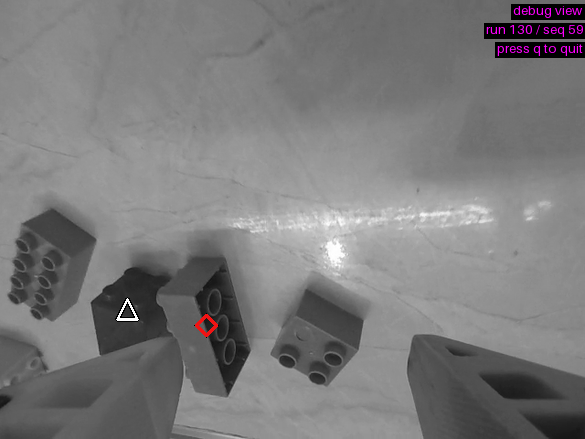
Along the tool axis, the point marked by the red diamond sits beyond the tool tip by 6.5 centimetres.
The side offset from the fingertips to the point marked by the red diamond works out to 4.1 centimetres left.
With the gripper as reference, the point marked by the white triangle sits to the left.
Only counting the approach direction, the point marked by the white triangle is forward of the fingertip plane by 7.1 centimetres.
